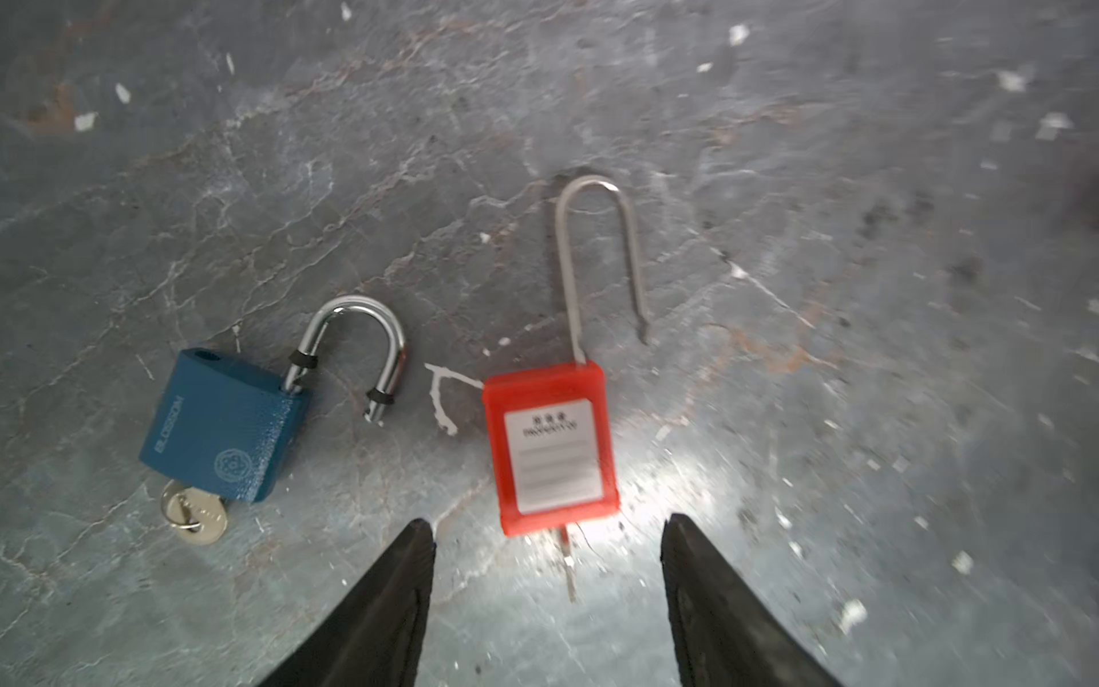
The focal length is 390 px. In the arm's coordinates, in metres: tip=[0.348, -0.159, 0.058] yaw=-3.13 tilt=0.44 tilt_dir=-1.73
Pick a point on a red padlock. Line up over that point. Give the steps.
Red padlock: at (547, 416)
Going straight down, the gripper lands at: (538, 498)
Offset right in the picture ≈ 0.002 m
Offset up in the picture ≈ 0.024 m
Picture right, in the arm's axes = (cos(yaw), sin(yaw)) = (cos(-3.13), sin(-3.13)) = (-1.000, -0.012)
Picture up, in the arm's axes = (-sin(yaw), cos(yaw)) = (0.012, -1.000)
Move = offset right * picture right + offset up * picture up = 0.002 * (-1.000, -0.012) + 0.024 * (0.012, -1.000) = (-0.002, -0.024) m
Target = tip + move = (0.348, -0.159) + (-0.002, -0.024) = (0.346, -0.183) m
Distance to move = sqrt((-0.002)^2 + (-0.024)^2) = 0.024 m
Lined up before moving (within 0.02 m)? 0.024 >= 0.02, so no
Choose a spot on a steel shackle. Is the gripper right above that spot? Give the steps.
Steel shackle: at (349, 304)
Going straight down, the gripper lands at: (538, 498)
Offset right in the picture ≈ -0.060 m
Offset up in the picture ≈ 0.057 m
Picture right, in the arm's axes = (cos(yaw), sin(yaw)) = (cos(-3.13), sin(-3.13)) = (-1.000, -0.012)
Picture up, in the arm's axes = (-sin(yaw), cos(yaw)) = (0.012, -1.000)
Move = offset right * picture right + offset up * picture up = -0.060 * (-1.000, -0.012) + 0.057 * (0.012, -1.000) = (0.061, -0.056) m
Target = tip + move = (0.348, -0.159) + (0.061, -0.056) = (0.409, -0.215) m
Distance to move = sqrt(0.061^2 + (-0.056)^2) = 0.083 m
Lined up (within 0.02 m)? 0.083 >= 0.02, so no
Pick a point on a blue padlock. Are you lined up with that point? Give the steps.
Blue padlock: at (230, 413)
Going straight down, the gripper lands at: (538, 498)
Offset right in the picture ≈ -0.094 m
Offset up in the picture ≈ 0.026 m
Picture right, in the arm's axes = (cos(yaw), sin(yaw)) = (cos(-3.13), sin(-3.13)) = (-1.000, -0.012)
Picture up, in the arm's axes = (-sin(yaw), cos(yaw)) = (0.012, -1.000)
Move = offset right * picture right + offset up * picture up = -0.094 * (-1.000, -0.012) + 0.026 * (0.012, -1.000) = (0.094, -0.025) m
Target = tip + move = (0.348, -0.159) + (0.094, -0.025) = (0.442, -0.184) m
Distance to move = sqrt(0.094^2 + (-0.025)^2) = 0.097 m
Lined up (within 0.02 m)? 0.097 >= 0.02, so no
